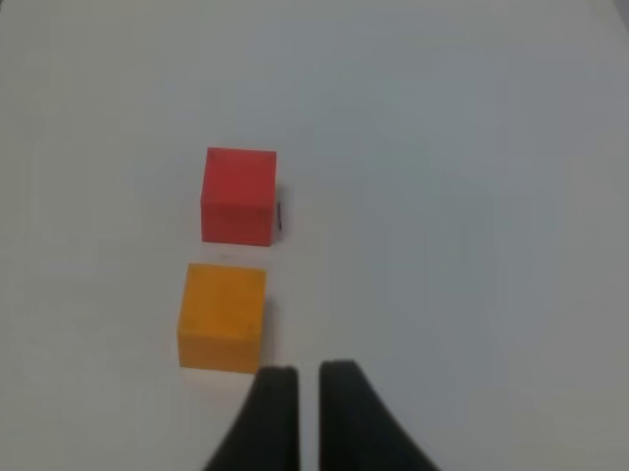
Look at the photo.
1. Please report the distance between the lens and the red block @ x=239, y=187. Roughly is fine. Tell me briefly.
41 cm or so.
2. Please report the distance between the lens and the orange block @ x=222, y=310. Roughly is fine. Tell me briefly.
36 cm or so.
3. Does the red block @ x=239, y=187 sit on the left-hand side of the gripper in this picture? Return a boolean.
true
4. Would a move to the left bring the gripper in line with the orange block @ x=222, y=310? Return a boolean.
true
